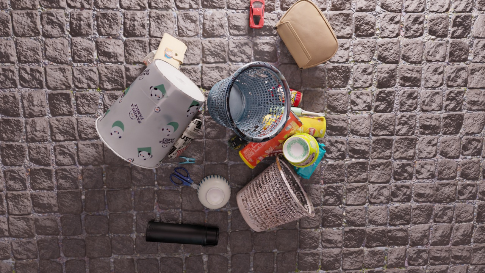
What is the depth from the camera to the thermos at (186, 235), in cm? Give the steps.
Opposite edges: (146, 230), (218, 237)
Physical size across the line of sight ≈ 25.0 cm
Size in pixels = √((218 − 146)² + (237 − 230)²) = 72 px
Focal length ≈ 350 px
Distance from the camera = focal length × physical size ÷ size in pixels = 350 × 25.0 ÷ 72 = 121.5 cm
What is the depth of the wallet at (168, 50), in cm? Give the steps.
Opposite edges: (176, 38), (167, 62)
Physical size across the line of sight ≈ 8.2 cm
Size in pixels = √((176 − 167)² + (62 − 38)²) = 26 px
Distance from the camera = focal length × physical size ÷ size in pixels = 350 × 8.2 ÷ 26 = 110.4 cm
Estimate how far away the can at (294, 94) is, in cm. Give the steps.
Opposite edges: (277, 91), (301, 99)
Physical size across the line of sight ≈ 8.6 cm
Size in pixels = √((301 − 277)² + (99 − 91)²) = 25 px
Distance from the camera = focal length × physical size ÷ size in pixels = 350 × 8.6 ÷ 25 = 120.4 cm
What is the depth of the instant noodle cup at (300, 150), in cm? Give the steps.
Opposite edges: (282, 150), (319, 150)
Physical size across the line of sight ≈ 11.2 cm
Size in pixels = 319 − 282 = 37 px
Distance from the camera = focal length × physical size ÷ size in pixels = 350 × 11.2 ÷ 37 = 105.9 cm
